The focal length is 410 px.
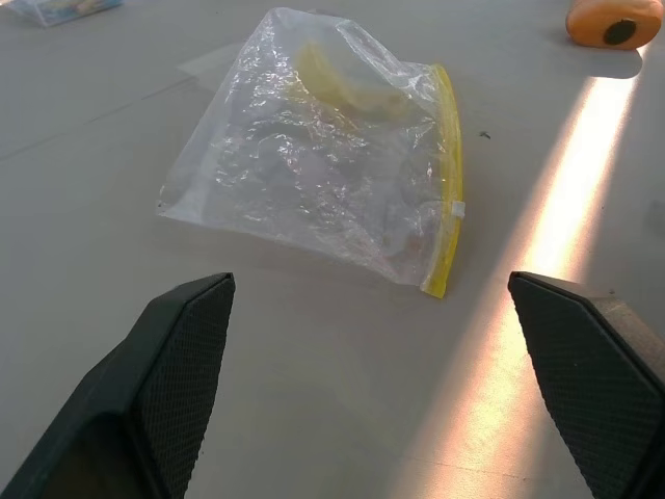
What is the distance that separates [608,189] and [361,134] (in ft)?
0.498

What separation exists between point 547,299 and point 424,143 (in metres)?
0.140

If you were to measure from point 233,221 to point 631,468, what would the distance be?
16.0 cm

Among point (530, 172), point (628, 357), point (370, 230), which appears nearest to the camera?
point (628, 357)

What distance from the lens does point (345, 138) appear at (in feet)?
0.581

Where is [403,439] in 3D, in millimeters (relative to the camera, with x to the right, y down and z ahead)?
(24, 64, 140)

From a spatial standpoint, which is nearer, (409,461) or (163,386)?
(163,386)

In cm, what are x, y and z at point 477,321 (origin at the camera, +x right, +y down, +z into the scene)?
(6.0, 2.9, 17.0)

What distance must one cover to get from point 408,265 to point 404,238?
0.040ft

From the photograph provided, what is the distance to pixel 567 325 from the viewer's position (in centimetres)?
7.8

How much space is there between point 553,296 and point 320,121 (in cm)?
12.5

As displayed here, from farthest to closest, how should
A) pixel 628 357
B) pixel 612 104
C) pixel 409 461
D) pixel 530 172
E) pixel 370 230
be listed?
pixel 612 104 → pixel 530 172 → pixel 370 230 → pixel 409 461 → pixel 628 357

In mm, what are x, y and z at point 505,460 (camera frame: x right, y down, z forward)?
(57, 69, 135)

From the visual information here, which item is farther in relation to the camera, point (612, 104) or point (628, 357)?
point (612, 104)

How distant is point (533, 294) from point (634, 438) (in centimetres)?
3.6

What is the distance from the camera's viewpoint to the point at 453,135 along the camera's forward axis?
0.210 m

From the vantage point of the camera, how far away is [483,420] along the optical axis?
0.144 meters

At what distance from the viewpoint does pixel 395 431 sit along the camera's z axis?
14.1 centimetres

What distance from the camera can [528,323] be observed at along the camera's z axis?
9.5 centimetres

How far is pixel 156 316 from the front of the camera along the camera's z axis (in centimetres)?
7.3

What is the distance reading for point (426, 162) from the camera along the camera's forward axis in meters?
0.202

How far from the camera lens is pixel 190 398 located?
0.240ft
